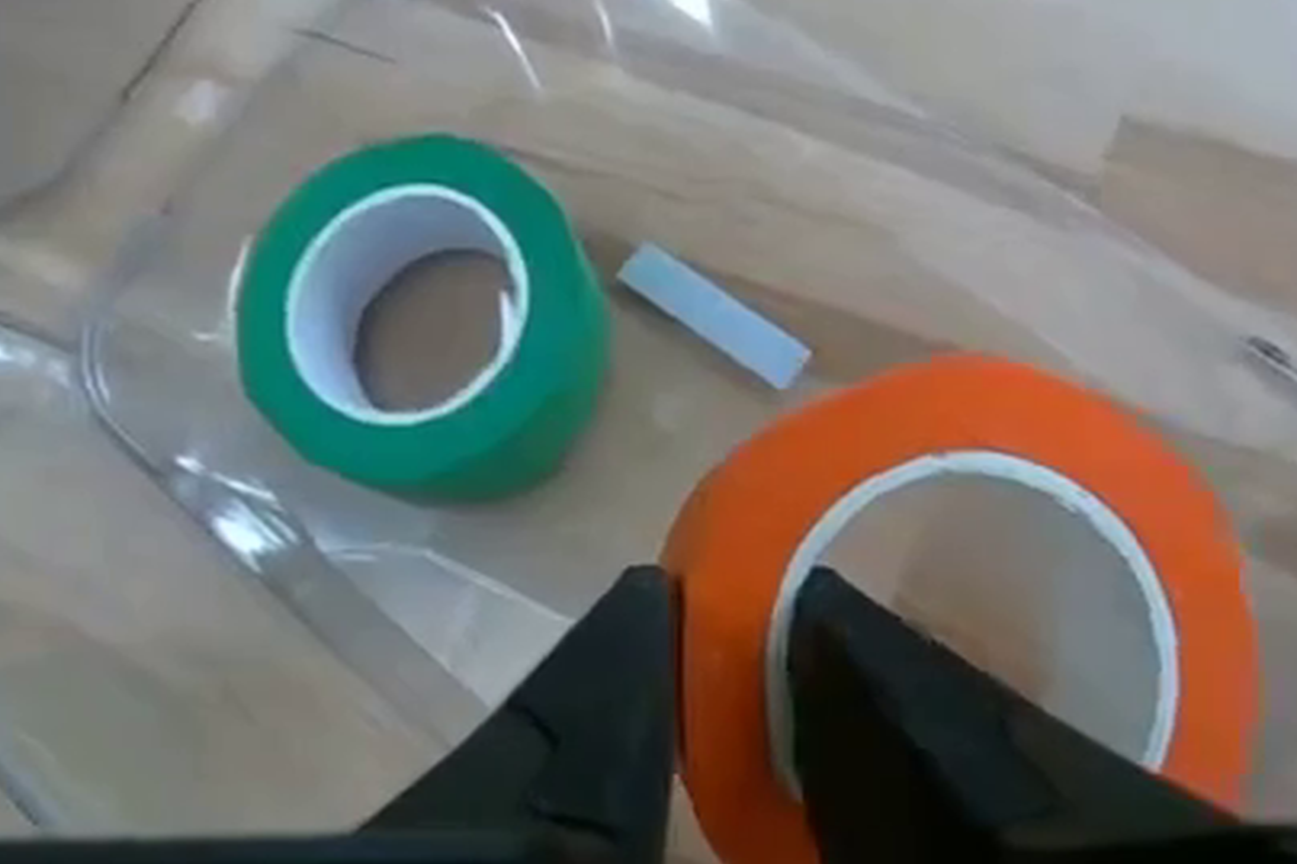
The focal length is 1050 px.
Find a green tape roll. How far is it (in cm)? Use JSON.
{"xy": [418, 197], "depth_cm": 18.1}
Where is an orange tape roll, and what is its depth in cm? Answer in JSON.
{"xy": [967, 412], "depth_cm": 10.8}
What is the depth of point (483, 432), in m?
0.169
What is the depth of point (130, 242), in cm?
21.9
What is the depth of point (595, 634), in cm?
8.8
